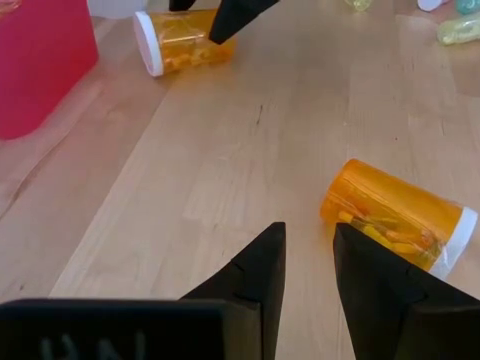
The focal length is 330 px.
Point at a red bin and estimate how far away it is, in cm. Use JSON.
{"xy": [30, 56], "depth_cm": 18.5}
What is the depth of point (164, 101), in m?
0.231
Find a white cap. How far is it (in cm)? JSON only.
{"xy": [143, 25], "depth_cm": 22.5}
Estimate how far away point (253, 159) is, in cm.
20.6
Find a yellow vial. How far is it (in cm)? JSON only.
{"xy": [479, 25], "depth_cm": 30.4}
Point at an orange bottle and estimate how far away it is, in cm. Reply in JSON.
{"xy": [419, 224], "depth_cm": 15.0}
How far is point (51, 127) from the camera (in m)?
0.209
